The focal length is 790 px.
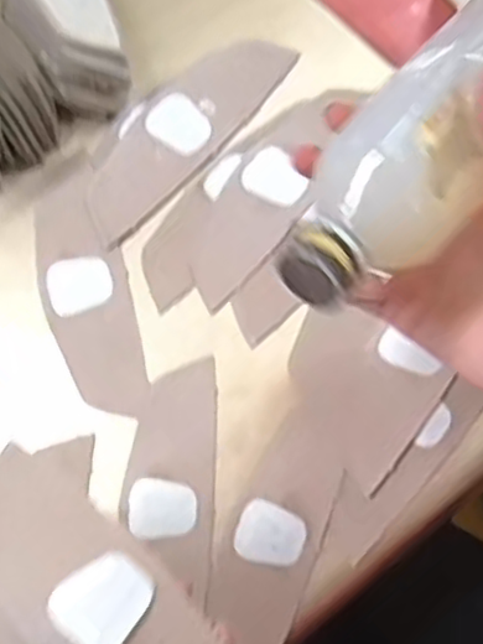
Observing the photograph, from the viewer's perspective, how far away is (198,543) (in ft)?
1.428

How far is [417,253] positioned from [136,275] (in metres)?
0.226

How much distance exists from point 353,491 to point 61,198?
0.256 m

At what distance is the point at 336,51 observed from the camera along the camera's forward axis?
54.7 cm

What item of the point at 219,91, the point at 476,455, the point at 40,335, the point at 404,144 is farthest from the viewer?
the point at 219,91

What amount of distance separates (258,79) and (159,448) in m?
0.251

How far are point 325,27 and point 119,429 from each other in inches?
11.84

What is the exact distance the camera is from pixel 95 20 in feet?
1.646

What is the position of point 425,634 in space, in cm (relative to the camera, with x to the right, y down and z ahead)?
(12.6, 21.4, 52.0)

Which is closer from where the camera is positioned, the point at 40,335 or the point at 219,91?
the point at 40,335

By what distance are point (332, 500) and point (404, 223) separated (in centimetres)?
19.7

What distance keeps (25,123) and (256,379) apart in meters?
0.215

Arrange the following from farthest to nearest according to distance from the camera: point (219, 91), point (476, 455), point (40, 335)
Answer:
point (219, 91)
point (40, 335)
point (476, 455)

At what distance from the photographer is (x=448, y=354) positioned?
0.370m

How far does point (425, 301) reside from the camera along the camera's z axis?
380 mm

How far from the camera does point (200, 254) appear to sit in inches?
19.71

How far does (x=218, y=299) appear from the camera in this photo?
19.41 inches

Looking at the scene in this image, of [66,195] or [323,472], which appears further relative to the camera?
[66,195]

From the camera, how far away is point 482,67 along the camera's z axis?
0.316 m

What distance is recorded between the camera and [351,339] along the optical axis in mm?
472

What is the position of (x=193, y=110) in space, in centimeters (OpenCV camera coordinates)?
(-3.1, -13.3, 52.9)

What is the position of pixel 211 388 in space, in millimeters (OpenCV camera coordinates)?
(-18, 40, 472)
